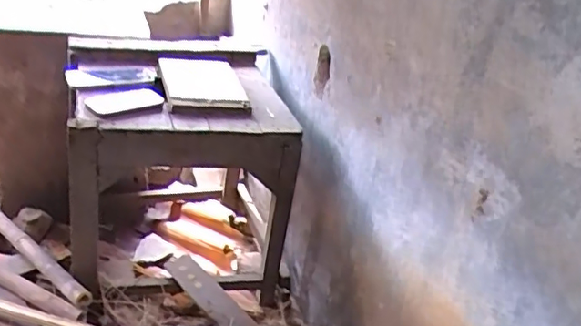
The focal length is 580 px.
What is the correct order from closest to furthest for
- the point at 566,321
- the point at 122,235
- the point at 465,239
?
1. the point at 566,321
2. the point at 465,239
3. the point at 122,235

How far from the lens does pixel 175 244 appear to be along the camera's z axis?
1.49 metres

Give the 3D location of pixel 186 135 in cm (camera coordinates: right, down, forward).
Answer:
(-19.6, -5.2, 109.0)

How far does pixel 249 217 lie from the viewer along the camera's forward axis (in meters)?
1.60

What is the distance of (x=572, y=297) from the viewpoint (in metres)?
0.59

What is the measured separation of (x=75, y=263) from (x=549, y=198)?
3.029ft

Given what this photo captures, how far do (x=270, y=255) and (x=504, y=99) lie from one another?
74.5cm

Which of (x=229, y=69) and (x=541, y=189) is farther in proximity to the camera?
(x=229, y=69)

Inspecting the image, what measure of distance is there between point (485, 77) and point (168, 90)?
70.3cm

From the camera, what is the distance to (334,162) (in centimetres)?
115.4

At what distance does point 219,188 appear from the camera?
168.6 centimetres

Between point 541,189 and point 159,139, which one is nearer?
point 541,189

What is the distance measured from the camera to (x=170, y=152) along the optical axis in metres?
1.09

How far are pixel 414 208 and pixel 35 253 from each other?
838 millimetres

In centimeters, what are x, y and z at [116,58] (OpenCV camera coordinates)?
(-41.0, -24.5, 136.3)

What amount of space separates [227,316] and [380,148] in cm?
46.5

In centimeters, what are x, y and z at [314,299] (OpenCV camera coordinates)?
(5.2, 29.5, 125.4)

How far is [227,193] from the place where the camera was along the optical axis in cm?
167.6

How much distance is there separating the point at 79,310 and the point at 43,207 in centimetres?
51.9

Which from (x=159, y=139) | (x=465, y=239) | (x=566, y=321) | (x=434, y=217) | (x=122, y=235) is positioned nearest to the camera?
(x=566, y=321)

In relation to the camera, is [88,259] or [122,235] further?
[122,235]

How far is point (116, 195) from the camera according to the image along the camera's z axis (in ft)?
5.22

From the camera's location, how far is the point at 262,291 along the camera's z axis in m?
1.31
